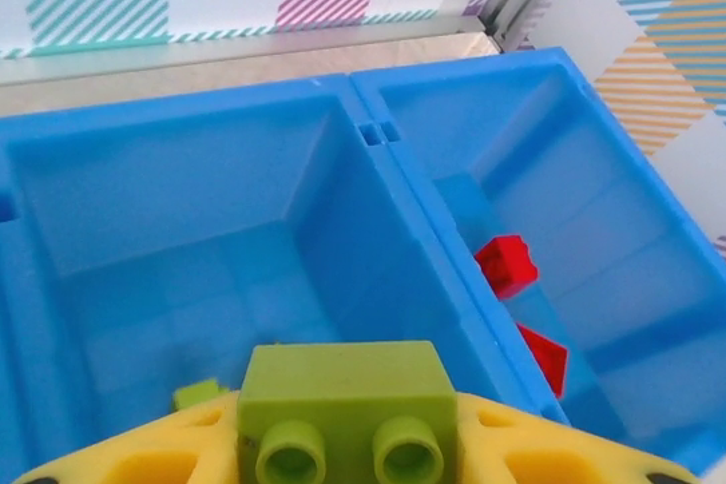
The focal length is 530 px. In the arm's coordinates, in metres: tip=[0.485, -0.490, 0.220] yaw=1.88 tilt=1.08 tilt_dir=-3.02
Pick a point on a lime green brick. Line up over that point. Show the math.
Lime green brick: at (346, 417)
Where the gripper would land: (349, 422)
Error right in the image ≈ -0.007 m
Error up in the image ≈ -0.004 m
Image right, in the arm's axes = (cos(yaw), sin(yaw)) = (cos(1.88), sin(1.88)) = (-0.304, 0.953)
Image up, in the arm's axes = (-sin(yaw), cos(yaw)) = (-0.953, -0.304)
Move = error right × image right + error up × image up = -0.007 × (-0.304, 0.953) + (-0.004) × (-0.953, -0.304) = (0.006, -0.005) m
Target = tip + move = (0.485, -0.490) + (0.006, -0.005) = (0.491, -0.495) m
Distance to move = √(0.006² + (-0.005)²) = 0.008 m
Lined up to begin with (within 0.02 m)? 0.008 < 0.02, so yes
